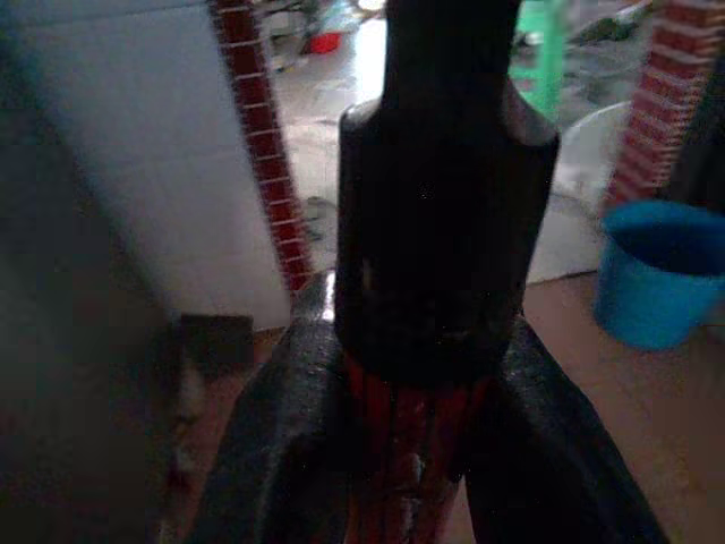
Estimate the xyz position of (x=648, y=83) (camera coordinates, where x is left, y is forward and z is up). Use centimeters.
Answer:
(-67.3, 110.0, 44.3)

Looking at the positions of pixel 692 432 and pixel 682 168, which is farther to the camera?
pixel 682 168

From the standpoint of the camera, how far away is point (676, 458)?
0.850 m

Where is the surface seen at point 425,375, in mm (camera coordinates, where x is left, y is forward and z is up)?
(-7, 58, -13)

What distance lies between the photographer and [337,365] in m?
0.064

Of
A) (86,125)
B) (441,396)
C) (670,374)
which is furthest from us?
(670,374)

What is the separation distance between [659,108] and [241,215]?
3.250 ft

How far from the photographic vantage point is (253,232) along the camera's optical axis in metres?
0.991

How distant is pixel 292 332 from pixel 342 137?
0.030 metres

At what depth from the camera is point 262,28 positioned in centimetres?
77.8

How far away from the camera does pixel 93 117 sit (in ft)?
2.659

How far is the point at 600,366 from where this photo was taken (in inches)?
39.64

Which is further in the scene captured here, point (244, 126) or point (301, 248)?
point (301, 248)

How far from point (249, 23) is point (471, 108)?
0.827 m

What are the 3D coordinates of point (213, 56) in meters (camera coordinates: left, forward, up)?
(0.260, 0.777, 0.359)

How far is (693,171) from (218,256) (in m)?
1.138

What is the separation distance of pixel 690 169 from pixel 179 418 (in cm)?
130.2

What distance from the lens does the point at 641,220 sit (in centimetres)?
104.6

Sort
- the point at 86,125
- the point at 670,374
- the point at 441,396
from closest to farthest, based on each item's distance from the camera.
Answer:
1. the point at 441,396
2. the point at 86,125
3. the point at 670,374

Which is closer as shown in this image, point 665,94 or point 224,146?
point 224,146

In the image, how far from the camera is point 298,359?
0.064m

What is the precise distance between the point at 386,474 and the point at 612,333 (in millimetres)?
1138

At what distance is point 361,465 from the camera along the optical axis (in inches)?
2.85
